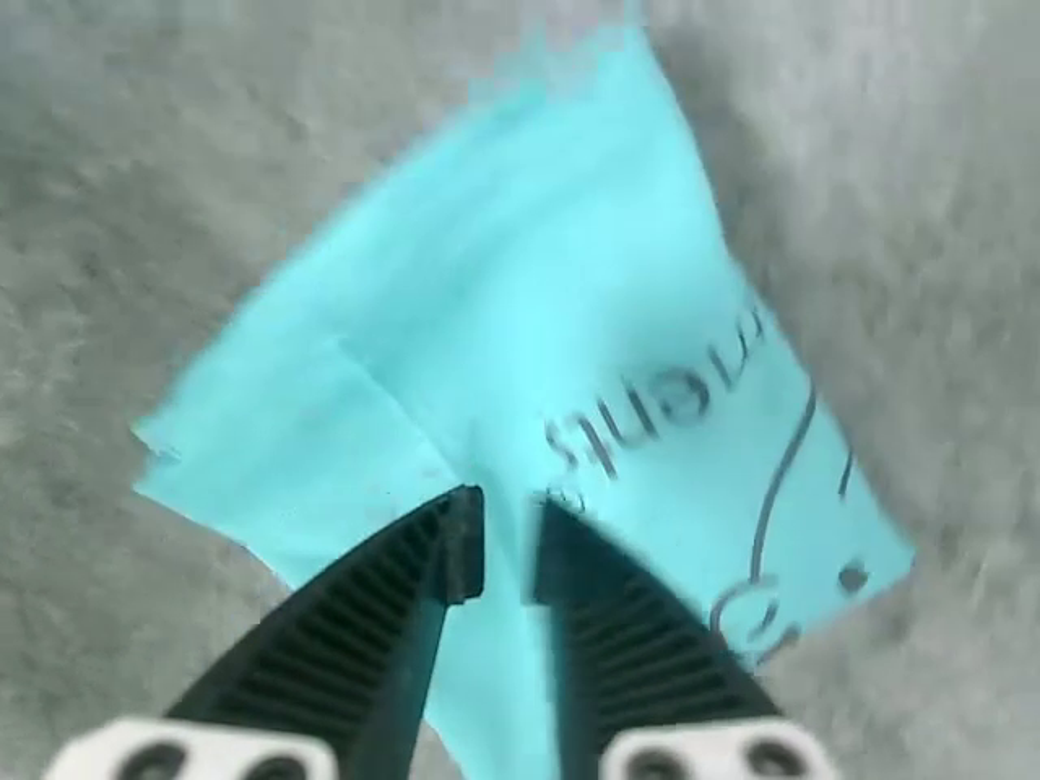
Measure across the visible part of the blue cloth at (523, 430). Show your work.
Actual size ≈ 15.6 cm
Edge pixels: (275, 570), (758, 298)
Apparent size = √((758 − 275)² + (570 − 298)²) = 554 px
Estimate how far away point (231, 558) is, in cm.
21.7
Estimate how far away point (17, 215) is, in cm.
18.0
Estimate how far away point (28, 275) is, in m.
0.19
